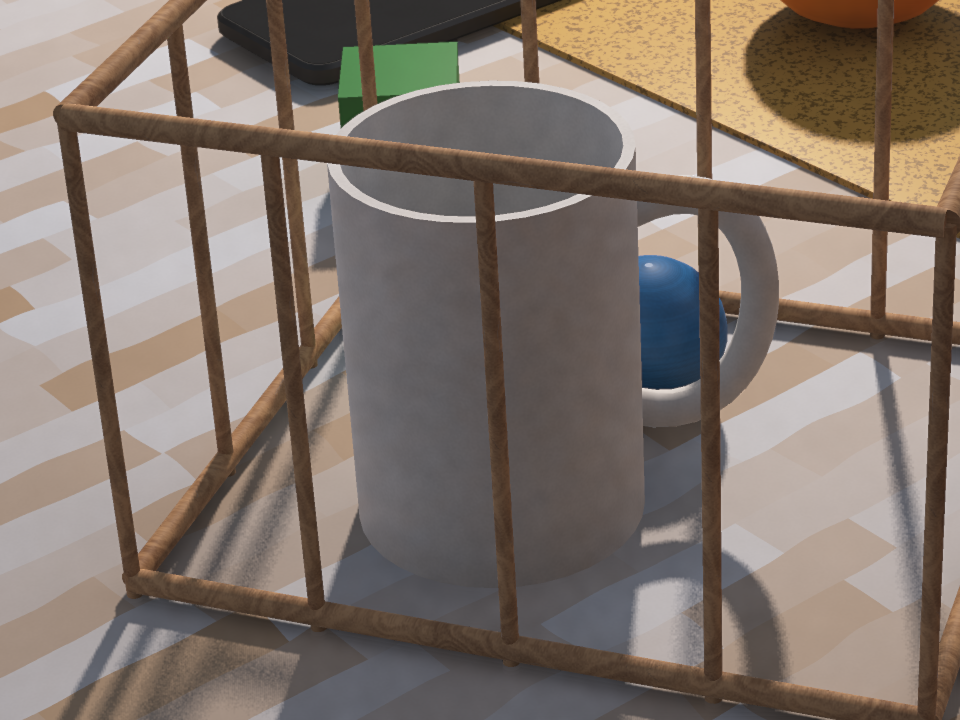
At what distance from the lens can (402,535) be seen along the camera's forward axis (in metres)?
0.707

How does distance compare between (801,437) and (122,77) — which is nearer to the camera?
(122,77)

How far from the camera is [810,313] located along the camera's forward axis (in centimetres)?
80.0

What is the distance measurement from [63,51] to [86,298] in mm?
353

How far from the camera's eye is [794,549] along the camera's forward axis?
28.01 inches

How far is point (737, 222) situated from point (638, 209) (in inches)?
1.01

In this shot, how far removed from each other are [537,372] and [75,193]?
12.0 centimetres

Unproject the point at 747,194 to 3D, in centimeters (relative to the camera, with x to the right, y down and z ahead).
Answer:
(5.7, -3.5, 58.4)

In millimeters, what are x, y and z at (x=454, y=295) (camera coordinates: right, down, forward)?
(-6, -15, 660)

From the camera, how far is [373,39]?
3.169 ft

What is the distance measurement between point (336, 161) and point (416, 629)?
12.9 cm

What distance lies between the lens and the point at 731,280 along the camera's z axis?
831mm

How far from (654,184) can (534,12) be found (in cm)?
20.3

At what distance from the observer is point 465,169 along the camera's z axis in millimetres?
604

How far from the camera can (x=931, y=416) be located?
1.959 feet

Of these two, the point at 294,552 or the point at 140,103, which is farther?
the point at 140,103

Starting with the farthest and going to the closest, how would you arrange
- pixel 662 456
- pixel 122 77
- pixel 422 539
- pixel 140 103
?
pixel 140 103
pixel 662 456
pixel 422 539
pixel 122 77

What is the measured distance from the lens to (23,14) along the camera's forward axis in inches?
40.43

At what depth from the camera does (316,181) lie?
2.953 ft

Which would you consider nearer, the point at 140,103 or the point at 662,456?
the point at 662,456

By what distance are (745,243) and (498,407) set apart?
96 mm

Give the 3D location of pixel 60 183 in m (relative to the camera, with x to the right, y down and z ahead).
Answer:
(-0.138, -0.058, 0.909)

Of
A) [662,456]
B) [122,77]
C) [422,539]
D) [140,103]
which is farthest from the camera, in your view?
[140,103]
